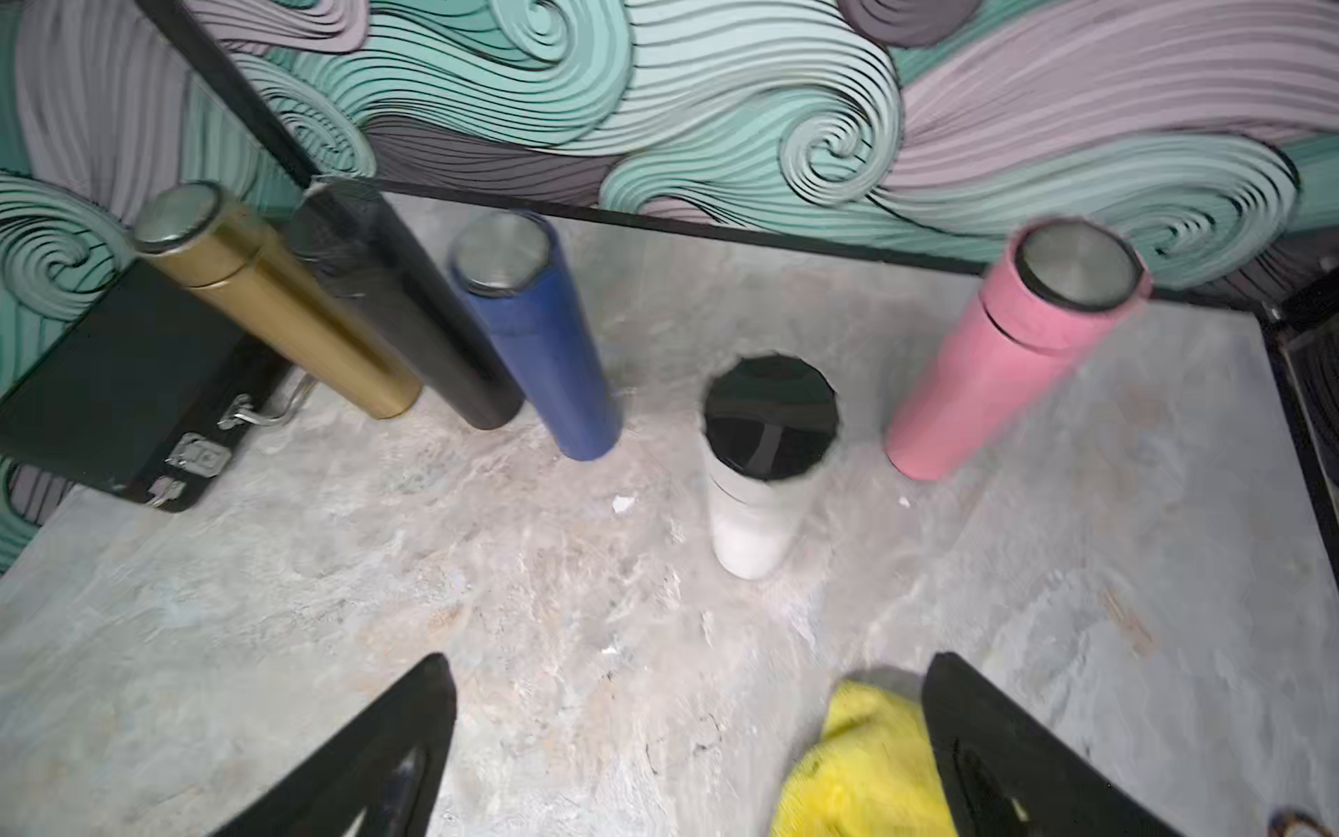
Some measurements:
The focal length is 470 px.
To fit around the dark lid at 769,405, the fingers should spread 0.057 m.
A string stretched from the yellow cloth at 862,786 to the dark lid at 769,405 would measure 0.253 m.
The scene depth at the yellow cloth is 0.298 m.
